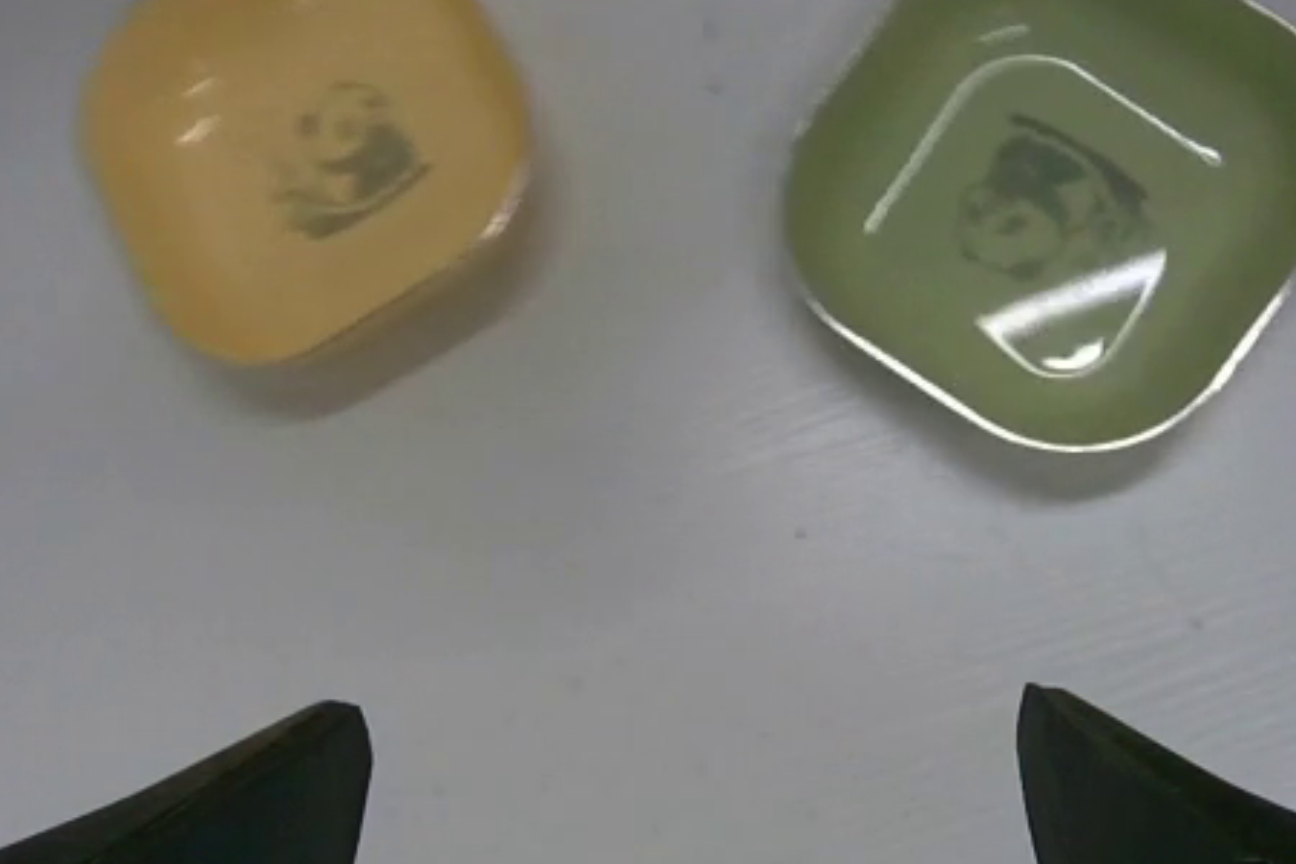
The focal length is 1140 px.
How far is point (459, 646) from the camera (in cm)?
37.7
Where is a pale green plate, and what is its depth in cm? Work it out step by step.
Pixel: (1067, 180)
Endpoints: (864, 46), (1269, 316)
Size in pixels = √((1269 − 864)² + (316 − 46)²) = 487 px
Physical size ≈ 14.4 cm
Depth = focal length × physical size / size in pixels = 1140 × 14.4 / 487 = 33.7 cm
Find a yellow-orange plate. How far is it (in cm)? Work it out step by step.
Pixel: (306, 108)
Endpoints: (119, 230), (486, 20)
Size in pixels = √((486 − 119)² + (230 − 20)²) = 423 px
Physical size ≈ 14.2 cm
Depth = focal length × physical size / size in pixels = 1140 × 14.2 / 423 = 38.3 cm
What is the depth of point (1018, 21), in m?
0.348
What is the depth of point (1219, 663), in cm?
33.8
